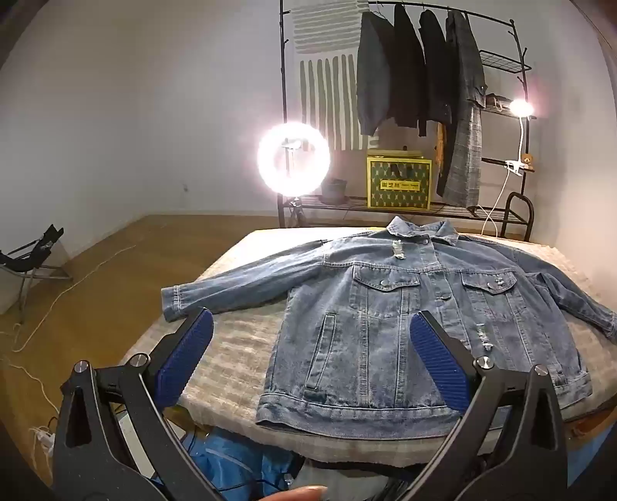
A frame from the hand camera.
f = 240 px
**Question:** How far into the scene is the cuff near x=172, y=303, counting from the camera?
**Answer:** The distance from the camera to the cuff near x=172, y=303 is 0.46 m.

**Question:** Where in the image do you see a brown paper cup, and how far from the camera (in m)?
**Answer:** I can't find the brown paper cup in this picture.

